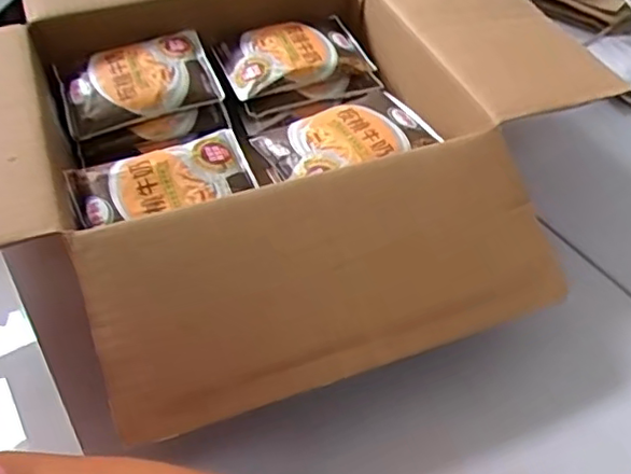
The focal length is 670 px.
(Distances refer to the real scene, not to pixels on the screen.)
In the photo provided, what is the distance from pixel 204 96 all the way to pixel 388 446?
34.0 centimetres

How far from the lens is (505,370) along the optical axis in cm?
44.6

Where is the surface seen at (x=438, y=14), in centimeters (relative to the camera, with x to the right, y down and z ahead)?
(11.1, -20.1, 60.7)

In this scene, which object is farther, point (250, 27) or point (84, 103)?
point (250, 27)

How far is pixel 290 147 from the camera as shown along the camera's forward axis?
0.540 metres

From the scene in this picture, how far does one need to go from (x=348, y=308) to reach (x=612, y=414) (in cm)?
19.0

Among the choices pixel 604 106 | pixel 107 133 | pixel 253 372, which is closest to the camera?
pixel 253 372

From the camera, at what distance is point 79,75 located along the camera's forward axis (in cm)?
61.2

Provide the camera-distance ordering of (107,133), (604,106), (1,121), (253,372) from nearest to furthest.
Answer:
(253,372), (1,121), (107,133), (604,106)

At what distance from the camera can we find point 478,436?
438mm

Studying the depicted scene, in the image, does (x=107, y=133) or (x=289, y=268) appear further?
(x=107, y=133)

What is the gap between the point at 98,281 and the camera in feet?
1.323

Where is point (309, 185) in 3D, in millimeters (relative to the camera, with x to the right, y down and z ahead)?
(-4, -34, 442)

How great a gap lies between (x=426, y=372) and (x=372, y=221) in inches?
4.07

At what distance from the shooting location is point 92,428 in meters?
0.455

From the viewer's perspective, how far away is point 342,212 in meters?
0.440

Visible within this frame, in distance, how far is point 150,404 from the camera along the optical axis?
1.280 feet

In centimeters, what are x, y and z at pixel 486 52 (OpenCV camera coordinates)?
(15.3, -16.5, 60.2)

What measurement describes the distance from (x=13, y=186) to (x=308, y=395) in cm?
24.1

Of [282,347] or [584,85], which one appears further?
[584,85]

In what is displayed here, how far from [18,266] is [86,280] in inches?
6.30

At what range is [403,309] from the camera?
43.1 cm

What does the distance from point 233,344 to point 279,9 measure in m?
0.387
